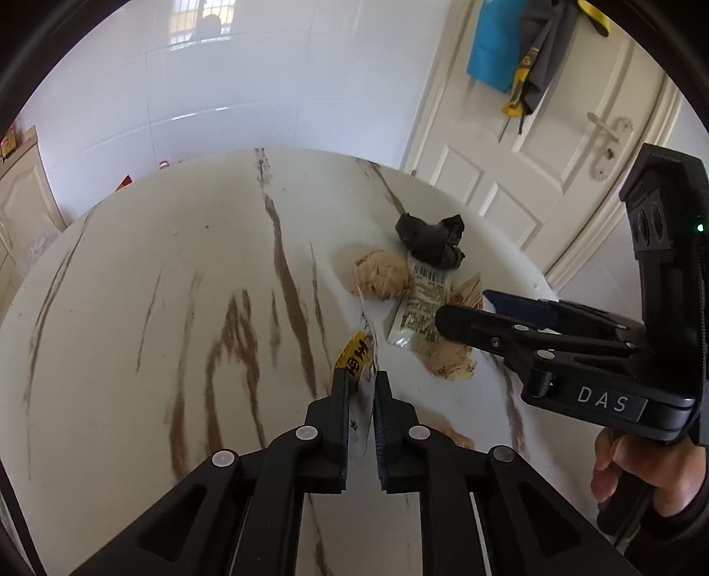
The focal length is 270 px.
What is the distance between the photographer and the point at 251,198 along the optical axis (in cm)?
24.7

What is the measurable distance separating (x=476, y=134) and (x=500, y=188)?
0.243 metres

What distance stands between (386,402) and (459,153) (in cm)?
119.0

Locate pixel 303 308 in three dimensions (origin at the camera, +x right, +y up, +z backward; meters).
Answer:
(-0.035, -0.001, -0.184)

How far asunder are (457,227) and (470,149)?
3.203 feet

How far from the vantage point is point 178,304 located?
16.6 centimetres

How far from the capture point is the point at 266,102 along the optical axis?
794 millimetres

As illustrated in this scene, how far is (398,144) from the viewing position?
1.214m

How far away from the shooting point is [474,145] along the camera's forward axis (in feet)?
2.951

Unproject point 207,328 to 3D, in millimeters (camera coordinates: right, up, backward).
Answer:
(-95, -13, -161)

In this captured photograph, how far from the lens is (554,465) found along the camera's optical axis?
5.48 inches

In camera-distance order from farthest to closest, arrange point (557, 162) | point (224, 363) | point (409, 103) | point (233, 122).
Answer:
1. point (409, 103)
2. point (233, 122)
3. point (557, 162)
4. point (224, 363)

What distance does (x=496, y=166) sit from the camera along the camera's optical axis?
85.3cm

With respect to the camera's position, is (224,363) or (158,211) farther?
(158,211)

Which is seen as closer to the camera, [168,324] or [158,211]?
[168,324]

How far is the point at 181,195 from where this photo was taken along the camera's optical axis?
0.779ft

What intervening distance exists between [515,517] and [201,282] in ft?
0.698
